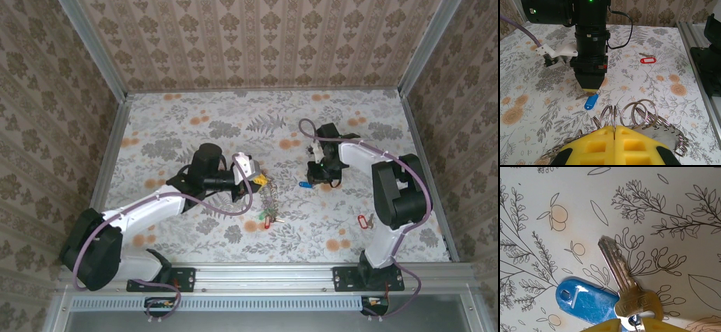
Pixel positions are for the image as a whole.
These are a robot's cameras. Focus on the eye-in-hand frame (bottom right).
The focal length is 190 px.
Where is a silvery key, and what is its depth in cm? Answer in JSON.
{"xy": [618, 276], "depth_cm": 9.8}
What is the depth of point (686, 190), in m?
0.08
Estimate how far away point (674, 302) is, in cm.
9.7
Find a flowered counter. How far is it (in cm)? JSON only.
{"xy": [705, 187], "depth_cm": 7.6}
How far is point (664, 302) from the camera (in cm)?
9.8
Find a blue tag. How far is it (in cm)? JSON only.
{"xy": [581, 303], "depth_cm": 11.0}
